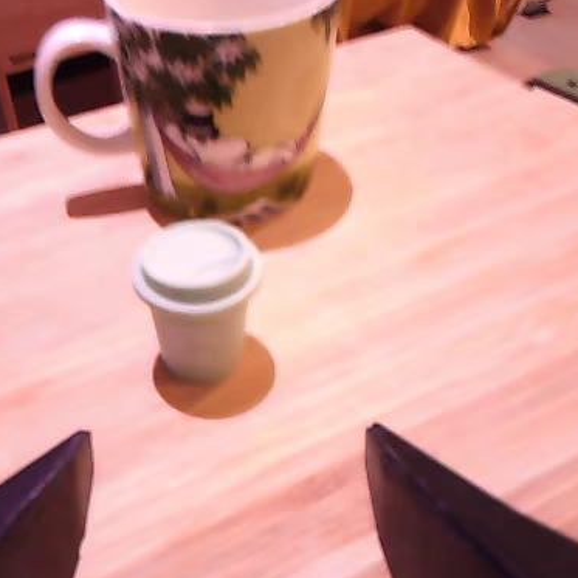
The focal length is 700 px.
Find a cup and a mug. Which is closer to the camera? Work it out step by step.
Cup: at (199, 271), depth ≈ 18.7 cm
Mug: at (219, 28), depth ≈ 21.4 cm
Comparison: 18.7 < 21.4
Closer to the camera: cup
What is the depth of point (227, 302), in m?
0.185
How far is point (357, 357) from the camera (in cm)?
21.8
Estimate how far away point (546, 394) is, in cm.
20.4
